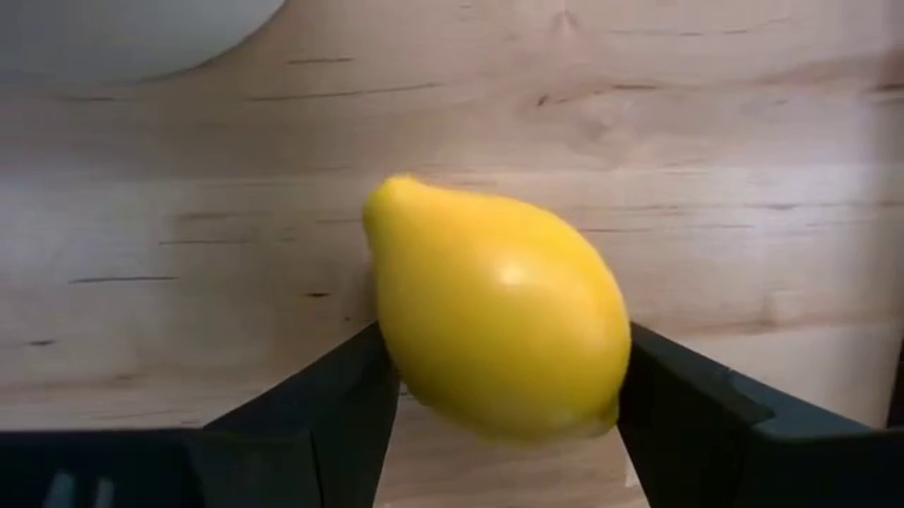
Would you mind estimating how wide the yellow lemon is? 4.6cm.
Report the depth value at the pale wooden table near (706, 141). 10.9cm.
